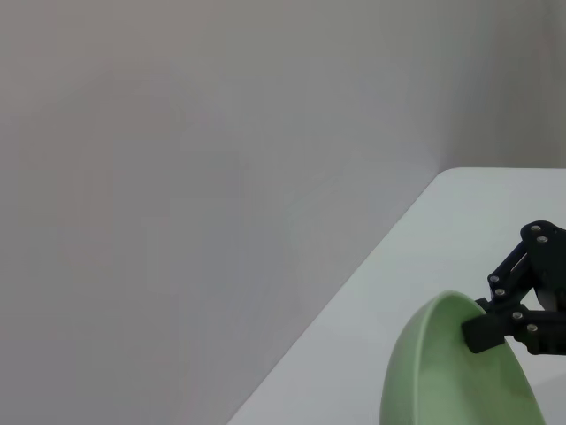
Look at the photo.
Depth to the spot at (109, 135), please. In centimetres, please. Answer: 41.7
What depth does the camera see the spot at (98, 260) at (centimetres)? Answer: 42.3
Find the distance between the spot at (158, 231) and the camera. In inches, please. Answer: 18.2
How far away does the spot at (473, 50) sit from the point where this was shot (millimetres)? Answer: 870
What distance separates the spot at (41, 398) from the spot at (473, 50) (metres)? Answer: 0.786
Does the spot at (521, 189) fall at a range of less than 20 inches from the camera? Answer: Nope
